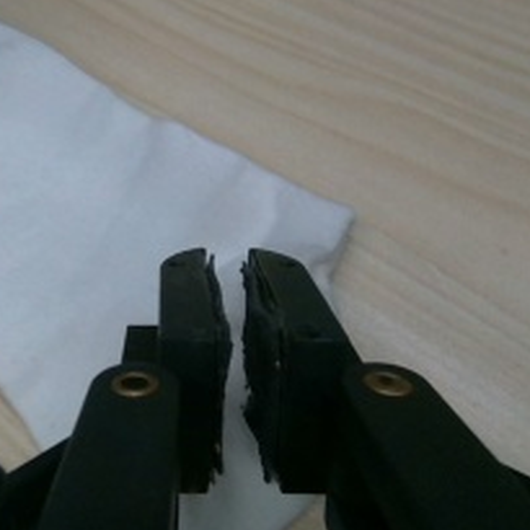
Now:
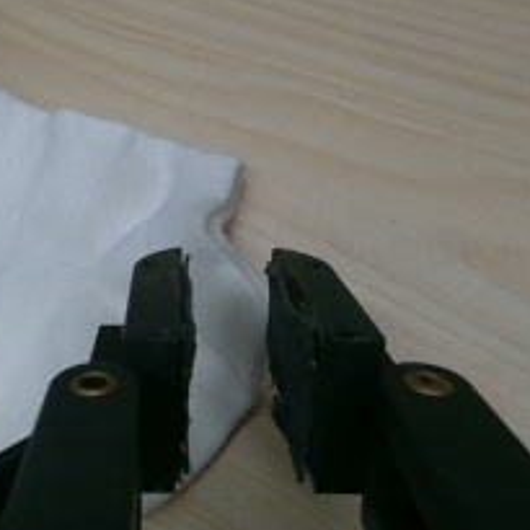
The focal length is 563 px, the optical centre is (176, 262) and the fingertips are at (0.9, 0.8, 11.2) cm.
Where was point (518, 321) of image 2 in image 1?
out of view
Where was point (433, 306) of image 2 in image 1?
out of view
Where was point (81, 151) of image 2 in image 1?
[185, 170]
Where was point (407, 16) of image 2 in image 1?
[518, 38]
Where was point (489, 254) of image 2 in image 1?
out of view
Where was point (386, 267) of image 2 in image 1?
[497, 297]
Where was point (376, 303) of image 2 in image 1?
[486, 333]
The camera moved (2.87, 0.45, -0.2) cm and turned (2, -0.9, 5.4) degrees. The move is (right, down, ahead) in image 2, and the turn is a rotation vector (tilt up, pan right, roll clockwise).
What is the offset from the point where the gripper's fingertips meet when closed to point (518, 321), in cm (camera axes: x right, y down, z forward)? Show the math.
Match in image 1: out of view, so can't triangulate
Depth ≈ 12.2 cm
Right of the camera = (x - centre x) * depth / focal length = (518 - 176) * 12.2 / 563 = 7.4 cm
Down from the camera = (y - centre y) * depth / focal length = (321 - 262) * 12.2 / 563 = 1.3 cm
From the fingertips = (right, down, depth) - fingertips = (7.4, 1.3, 12.2) - (0.9, 0.8, 11.2) = (6.5, 0.5, 1.0) cm
Between the fingers? no
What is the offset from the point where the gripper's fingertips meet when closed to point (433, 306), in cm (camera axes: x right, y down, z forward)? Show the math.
Match in image 1: out of view, so can't triangulate
Depth ≈ 12.6 cm
Right of the camera = (x - centre x) * depth / focal length = (433 - 176) * 12.6 / 563 = 5.8 cm
Down from the camera = (y - centre y) * depth / focal length = (306 - 262) * 12.6 / 563 = 1.0 cm
From the fingertips = (right, down, depth) - fingertips = (5.8, 1.0, 12.6) - (0.9, 0.8, 11.2) = (4.9, 0.2, 1.4) cm
Between the fingers? maybe
